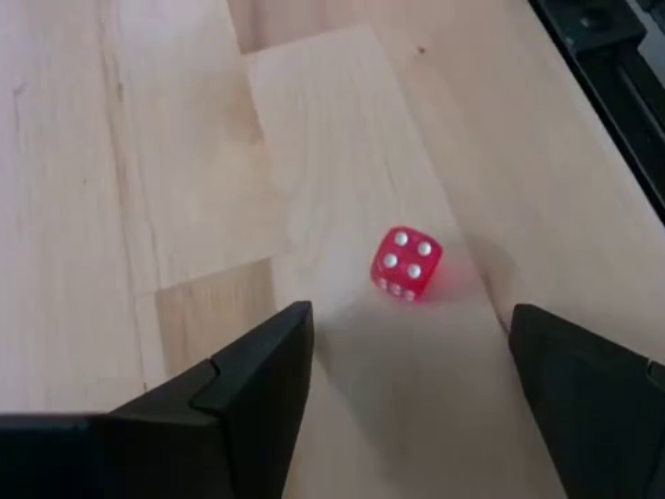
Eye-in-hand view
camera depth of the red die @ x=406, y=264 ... 10.0 centimetres.
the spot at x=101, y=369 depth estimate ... 11.5 centimetres.
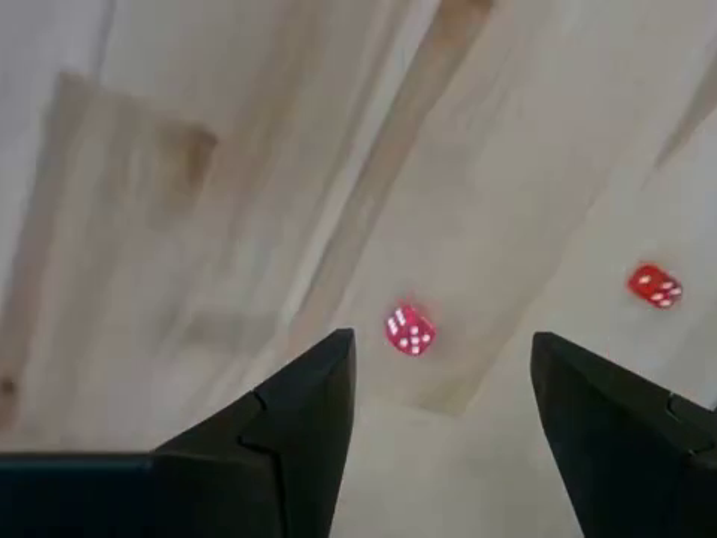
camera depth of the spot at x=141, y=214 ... 15.8 centimetres.
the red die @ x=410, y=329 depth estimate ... 18.9 centimetres.
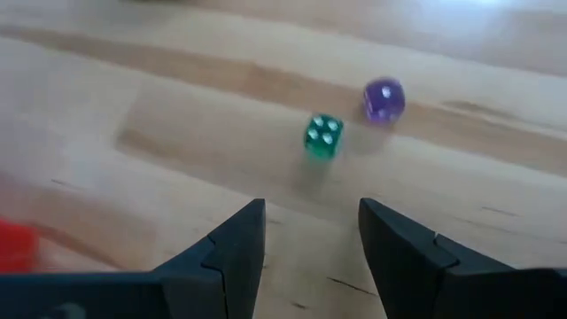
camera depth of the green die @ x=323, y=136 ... 11.8 centimetres.
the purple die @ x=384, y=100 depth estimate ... 12.2 centimetres.
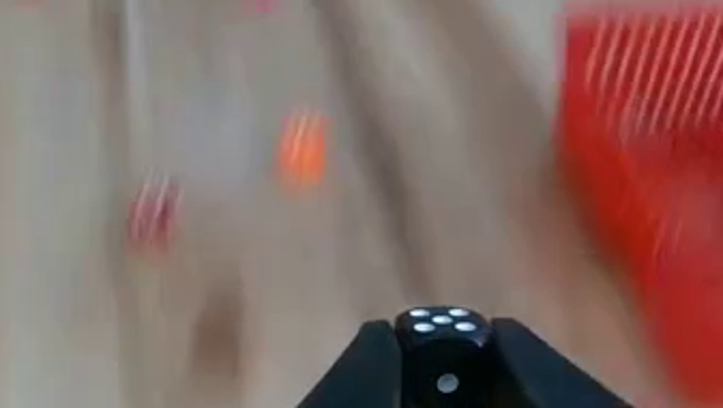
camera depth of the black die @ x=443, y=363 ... 9.4 centimetres.
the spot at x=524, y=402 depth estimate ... 7.6 centimetres.
